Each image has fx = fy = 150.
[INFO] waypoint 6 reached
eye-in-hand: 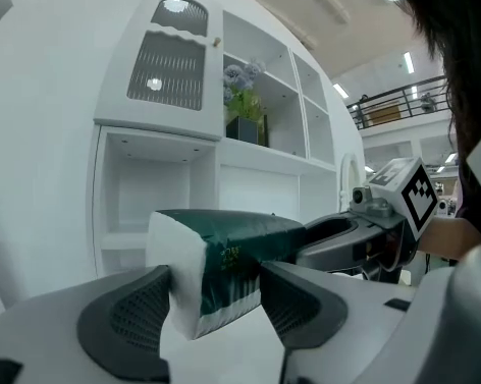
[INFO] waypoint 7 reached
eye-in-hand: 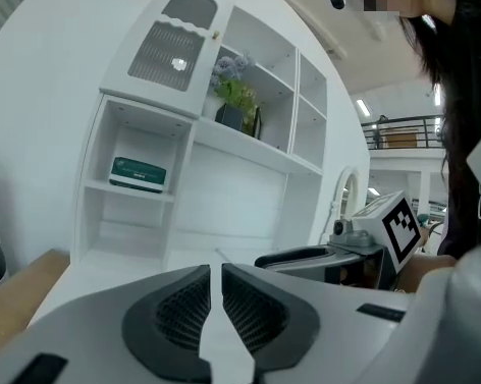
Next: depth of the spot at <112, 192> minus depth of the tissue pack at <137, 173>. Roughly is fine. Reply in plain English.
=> About 5 in further away.
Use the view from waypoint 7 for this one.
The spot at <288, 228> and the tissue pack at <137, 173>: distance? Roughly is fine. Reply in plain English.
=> Estimated: 34 in.
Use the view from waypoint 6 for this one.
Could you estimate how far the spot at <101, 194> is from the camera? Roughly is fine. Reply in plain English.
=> It's 9 in away.
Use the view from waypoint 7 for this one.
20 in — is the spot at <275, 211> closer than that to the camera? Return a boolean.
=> false
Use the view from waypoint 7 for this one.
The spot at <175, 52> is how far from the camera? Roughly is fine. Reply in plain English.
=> The camera is 14 in from the spot at <175, 52>.
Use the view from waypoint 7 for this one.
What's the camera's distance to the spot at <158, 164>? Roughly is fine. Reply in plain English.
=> 24 in.
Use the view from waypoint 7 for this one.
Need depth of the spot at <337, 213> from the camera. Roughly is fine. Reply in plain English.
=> 56 in or so.
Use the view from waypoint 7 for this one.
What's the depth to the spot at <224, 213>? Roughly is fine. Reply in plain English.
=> Looks like 31 in.
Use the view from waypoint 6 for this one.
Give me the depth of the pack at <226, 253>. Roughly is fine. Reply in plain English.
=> 3 in or so.
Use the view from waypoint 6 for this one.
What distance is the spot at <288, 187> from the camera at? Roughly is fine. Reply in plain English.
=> 37 in from the camera.
